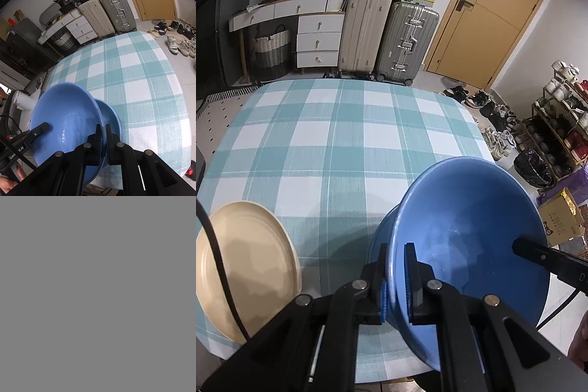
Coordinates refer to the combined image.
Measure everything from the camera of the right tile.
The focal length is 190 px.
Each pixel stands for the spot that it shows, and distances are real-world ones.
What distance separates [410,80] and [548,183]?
129.9 cm

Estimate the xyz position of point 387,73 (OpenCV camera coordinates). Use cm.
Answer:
(-4.3, -99.1, 127.0)

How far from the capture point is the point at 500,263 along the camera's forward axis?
0.162 m

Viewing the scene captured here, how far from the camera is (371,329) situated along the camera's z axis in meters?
0.201

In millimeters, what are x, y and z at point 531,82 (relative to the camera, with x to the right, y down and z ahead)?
(1456, -1222, 1259)

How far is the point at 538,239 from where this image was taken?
136 mm

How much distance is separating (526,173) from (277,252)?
1.109 meters

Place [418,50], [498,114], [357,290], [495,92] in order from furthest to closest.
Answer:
[495,92], [498,114], [418,50], [357,290]

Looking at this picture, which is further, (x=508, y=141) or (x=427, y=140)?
(x=508, y=141)

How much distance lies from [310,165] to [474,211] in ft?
0.882

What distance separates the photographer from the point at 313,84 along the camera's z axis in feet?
1.388

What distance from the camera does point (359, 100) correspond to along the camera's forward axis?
420 millimetres

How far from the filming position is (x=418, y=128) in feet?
1.371

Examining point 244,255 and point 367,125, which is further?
point 367,125

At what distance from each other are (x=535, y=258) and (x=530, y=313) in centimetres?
5.3

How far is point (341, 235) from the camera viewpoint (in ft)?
0.846

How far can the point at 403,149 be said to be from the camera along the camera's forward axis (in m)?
0.369
